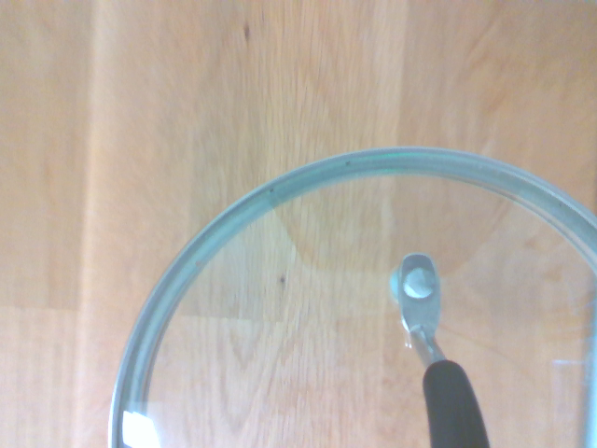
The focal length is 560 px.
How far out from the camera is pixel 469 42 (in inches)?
10.57

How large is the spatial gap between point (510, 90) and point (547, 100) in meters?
0.02

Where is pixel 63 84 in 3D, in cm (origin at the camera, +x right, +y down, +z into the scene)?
(-10.8, -6.2, 26.1)

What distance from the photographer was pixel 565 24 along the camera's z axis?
0.906 ft

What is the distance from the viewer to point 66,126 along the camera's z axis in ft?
0.86

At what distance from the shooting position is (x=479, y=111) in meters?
0.27

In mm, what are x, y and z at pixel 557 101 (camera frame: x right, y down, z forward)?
(125, -57, 277)

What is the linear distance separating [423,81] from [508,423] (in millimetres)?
171

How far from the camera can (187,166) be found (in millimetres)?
266

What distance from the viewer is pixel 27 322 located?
0.26 m

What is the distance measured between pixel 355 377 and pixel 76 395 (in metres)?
0.13

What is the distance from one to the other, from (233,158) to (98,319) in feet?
0.32

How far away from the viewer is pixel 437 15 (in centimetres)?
26.7

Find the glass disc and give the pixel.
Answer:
(373, 309)

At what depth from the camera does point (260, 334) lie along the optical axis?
0.903 feet
